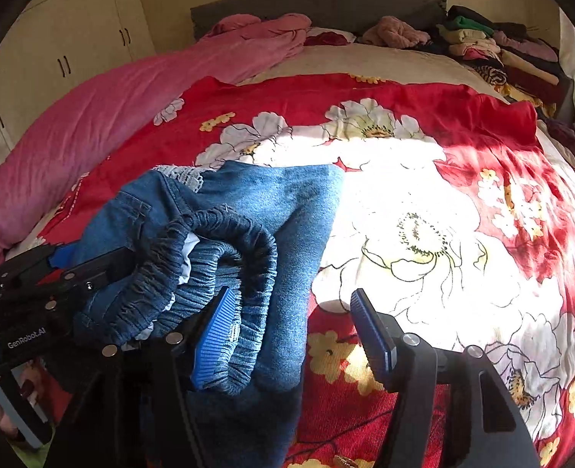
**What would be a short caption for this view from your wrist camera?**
Gripper beside blue clothing on a floral bed

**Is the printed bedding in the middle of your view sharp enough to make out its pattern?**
Yes, the bedding is clear enough that its printed pattern is easy to see.

**What depth does the camera see point (371, 138) at? Roughly is fine. Answer in a sentence.**
From the viewpoint of this photo, point (371, 138) is 234 mm away.

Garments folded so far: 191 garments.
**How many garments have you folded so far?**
I have folded 191 garments so far.

**depth of the spot near (218, 258)
Roughly is fine. Answer in a sentence.**
The spot near (218, 258) appears at a camera distance of 110 mm.

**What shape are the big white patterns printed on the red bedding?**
Large open flowers

